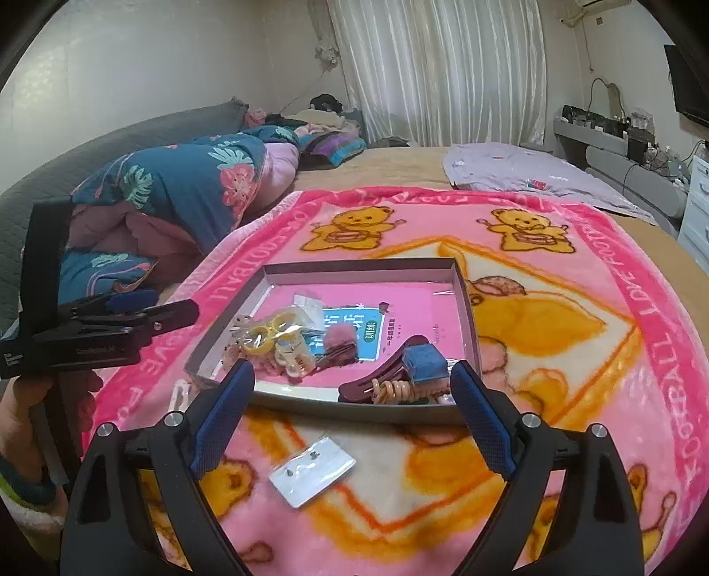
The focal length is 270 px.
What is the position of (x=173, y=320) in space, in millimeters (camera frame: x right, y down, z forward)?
(-122, 20, 158)

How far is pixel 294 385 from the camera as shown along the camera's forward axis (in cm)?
27.1

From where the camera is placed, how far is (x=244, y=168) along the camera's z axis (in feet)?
1.973

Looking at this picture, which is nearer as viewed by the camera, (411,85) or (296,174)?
(296,174)

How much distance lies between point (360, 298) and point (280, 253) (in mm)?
240

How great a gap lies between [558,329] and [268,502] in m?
0.359

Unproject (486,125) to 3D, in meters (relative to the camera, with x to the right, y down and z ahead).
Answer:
(1.302, -1.605, 2.038)

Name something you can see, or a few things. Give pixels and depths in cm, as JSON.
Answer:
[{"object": "earring card", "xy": [312, 472], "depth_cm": 17.5}, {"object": "box", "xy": [354, 265], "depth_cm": 39.9}]

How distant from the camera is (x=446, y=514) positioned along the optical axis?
0.141 meters

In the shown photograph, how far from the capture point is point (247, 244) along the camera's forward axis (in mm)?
587

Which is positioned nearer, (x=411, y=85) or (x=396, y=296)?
(x=396, y=296)

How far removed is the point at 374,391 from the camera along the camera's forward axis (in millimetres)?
223

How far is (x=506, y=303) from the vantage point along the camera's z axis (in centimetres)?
31.8

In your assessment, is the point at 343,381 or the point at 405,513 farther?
the point at 343,381

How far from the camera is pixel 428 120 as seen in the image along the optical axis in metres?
2.175

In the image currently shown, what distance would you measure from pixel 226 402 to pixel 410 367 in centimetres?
17.2

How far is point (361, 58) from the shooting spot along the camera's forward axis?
1.919m

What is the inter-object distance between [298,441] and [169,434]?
181 mm
